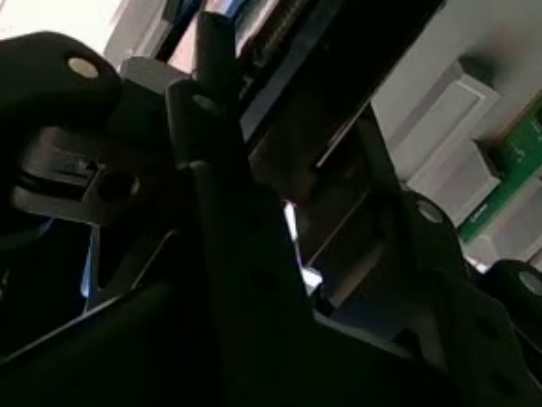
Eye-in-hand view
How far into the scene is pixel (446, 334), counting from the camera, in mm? 95 millimetres
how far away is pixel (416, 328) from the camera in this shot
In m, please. 0.103 metres
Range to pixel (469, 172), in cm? 30.3 centimetres
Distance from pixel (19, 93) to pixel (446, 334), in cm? 6.3 centimetres
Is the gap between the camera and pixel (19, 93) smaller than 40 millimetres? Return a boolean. false
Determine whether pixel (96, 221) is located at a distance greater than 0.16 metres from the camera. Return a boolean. false
